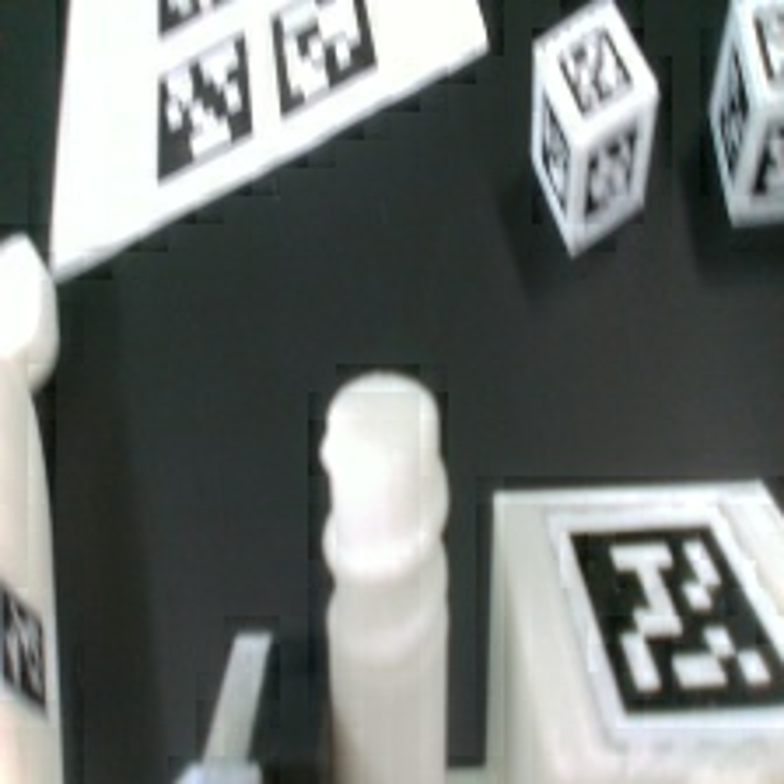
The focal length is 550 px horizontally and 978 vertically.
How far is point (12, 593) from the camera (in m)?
0.179
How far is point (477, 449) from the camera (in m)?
0.189
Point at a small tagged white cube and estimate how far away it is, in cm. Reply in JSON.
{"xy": [589, 127], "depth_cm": 18.3}
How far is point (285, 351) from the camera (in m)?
0.215
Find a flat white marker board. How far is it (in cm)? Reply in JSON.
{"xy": [246, 89], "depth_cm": 26.2}
